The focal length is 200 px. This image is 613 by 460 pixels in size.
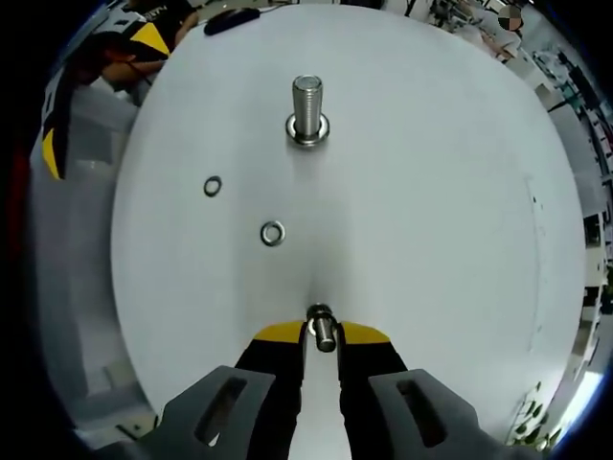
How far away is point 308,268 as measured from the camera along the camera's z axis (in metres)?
0.152

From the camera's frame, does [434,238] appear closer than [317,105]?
No

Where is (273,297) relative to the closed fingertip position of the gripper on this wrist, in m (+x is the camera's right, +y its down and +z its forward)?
(-0.035, -0.014, 0.023)

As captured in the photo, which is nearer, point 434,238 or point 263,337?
point 263,337

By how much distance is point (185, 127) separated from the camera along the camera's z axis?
0.545 feet

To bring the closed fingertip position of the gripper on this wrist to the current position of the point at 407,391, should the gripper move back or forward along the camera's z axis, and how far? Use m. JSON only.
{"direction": "back", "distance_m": 0.078}

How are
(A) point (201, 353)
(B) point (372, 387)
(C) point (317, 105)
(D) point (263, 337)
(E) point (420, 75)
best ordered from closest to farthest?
(B) point (372, 387) < (D) point (263, 337) < (C) point (317, 105) < (A) point (201, 353) < (E) point (420, 75)

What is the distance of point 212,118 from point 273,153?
0.088m

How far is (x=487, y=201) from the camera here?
0.164 meters

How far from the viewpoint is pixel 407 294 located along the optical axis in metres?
0.150

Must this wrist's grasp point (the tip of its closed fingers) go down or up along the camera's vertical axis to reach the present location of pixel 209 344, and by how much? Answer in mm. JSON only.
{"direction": "down", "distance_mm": 34}

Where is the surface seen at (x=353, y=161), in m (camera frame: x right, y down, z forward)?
(0.034, -0.062, 0.163)

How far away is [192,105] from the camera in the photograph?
17.0cm

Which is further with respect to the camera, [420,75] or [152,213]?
[420,75]

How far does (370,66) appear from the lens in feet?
0.597

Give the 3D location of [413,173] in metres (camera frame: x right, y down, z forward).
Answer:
(0.091, -0.055, 0.164)

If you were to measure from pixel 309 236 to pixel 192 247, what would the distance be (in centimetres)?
10.1

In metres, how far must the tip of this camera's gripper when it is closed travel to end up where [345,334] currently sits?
0.039

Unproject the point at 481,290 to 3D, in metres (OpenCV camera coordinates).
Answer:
(0.174, 0.058, 0.151)

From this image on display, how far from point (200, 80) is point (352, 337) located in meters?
0.311

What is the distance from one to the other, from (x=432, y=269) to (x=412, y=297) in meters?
0.030

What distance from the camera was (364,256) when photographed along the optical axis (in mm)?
154

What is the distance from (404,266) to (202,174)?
0.632 feet

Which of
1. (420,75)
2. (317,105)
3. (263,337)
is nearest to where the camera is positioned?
(263,337)

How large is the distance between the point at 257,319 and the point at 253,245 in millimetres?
59

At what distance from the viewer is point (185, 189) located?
0.158 meters

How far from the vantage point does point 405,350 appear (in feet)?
0.473
